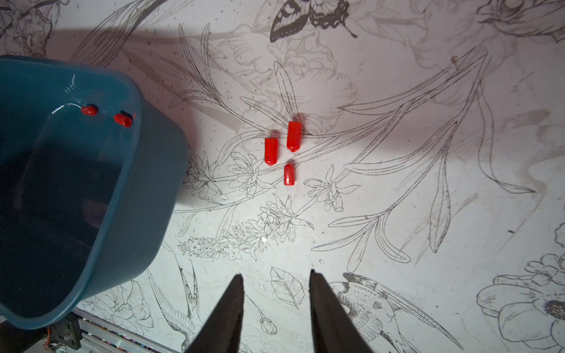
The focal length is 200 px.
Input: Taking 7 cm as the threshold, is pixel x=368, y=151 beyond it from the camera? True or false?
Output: true
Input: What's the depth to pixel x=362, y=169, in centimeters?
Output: 16.3 cm
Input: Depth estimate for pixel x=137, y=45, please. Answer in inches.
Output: 7.9 in
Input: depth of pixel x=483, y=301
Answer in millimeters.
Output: 160 mm
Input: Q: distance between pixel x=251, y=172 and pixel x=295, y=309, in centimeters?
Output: 14.7 cm
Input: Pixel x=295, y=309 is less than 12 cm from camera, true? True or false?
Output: false
